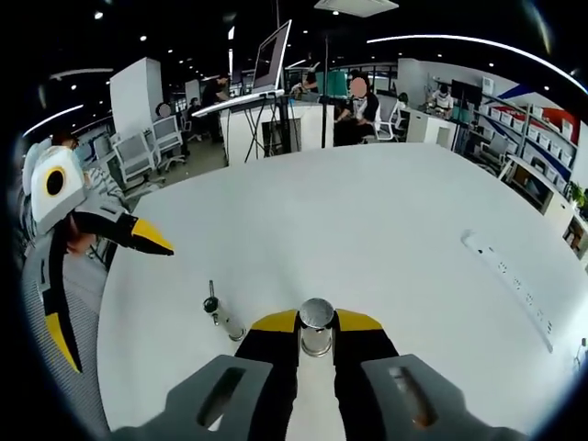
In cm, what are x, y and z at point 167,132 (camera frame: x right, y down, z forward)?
(-213.9, -142.2, 219.3)

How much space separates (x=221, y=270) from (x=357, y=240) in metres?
0.181

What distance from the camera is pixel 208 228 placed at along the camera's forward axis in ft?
0.924

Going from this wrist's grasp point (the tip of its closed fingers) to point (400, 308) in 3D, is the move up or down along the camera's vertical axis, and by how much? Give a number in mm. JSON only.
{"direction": "down", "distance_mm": 27}

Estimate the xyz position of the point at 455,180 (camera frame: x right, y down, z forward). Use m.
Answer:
(0.425, -0.126, 0.424)

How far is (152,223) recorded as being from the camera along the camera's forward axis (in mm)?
294

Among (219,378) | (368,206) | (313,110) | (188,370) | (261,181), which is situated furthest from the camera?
(313,110)

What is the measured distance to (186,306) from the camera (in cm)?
17.6

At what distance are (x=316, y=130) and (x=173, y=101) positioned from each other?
12.532 feet

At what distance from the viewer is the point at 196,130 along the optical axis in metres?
3.465

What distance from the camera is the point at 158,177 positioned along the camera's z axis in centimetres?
227.8

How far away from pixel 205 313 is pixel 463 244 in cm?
37.4

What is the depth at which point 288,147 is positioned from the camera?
2.579ft

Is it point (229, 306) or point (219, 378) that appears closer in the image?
point (219, 378)

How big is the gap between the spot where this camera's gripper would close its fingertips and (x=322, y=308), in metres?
0.022

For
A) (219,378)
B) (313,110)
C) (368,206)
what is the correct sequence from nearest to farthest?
1. (219,378)
2. (368,206)
3. (313,110)

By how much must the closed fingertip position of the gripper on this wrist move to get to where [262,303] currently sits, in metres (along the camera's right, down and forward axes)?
(-0.049, 0.020, 0.061)

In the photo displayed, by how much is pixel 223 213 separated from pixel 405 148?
0.649 meters

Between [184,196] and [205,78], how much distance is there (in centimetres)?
464.7

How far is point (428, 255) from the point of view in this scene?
228 millimetres

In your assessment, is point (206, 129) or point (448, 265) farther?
point (206, 129)

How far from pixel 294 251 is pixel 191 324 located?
15.4 cm

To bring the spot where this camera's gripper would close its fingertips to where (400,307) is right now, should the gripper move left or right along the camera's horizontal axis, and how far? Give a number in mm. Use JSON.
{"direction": "right", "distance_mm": 96}

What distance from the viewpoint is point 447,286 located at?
0.187 m

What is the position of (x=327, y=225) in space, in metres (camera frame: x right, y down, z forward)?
(0.031, 0.001, 0.281)

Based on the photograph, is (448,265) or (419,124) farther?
(419,124)

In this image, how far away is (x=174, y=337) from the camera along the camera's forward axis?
14.4cm
